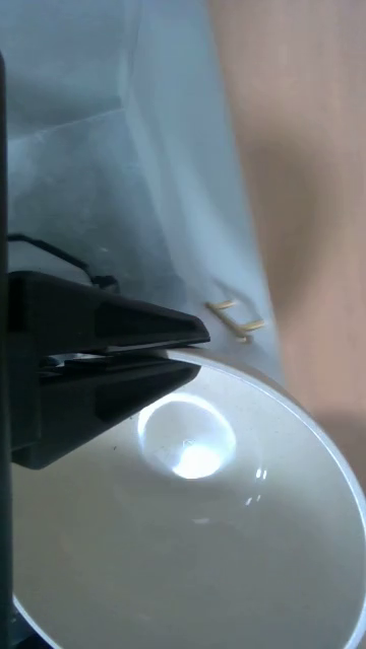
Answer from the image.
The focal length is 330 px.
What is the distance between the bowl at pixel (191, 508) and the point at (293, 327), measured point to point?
approx. 5.8in

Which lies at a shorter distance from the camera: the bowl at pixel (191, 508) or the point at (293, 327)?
the bowl at pixel (191, 508)

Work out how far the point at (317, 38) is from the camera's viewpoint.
approx. 7.0in

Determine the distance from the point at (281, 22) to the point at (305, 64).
approx. 0.9in

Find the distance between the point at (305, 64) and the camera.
approx. 7.2in

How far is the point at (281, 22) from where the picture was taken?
approx. 6.9in

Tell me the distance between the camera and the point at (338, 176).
approx. 8.2in

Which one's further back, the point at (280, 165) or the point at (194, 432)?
the point at (280, 165)

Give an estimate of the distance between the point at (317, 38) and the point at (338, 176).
approx. 2.9in

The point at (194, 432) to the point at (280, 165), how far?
approx. 6.5in

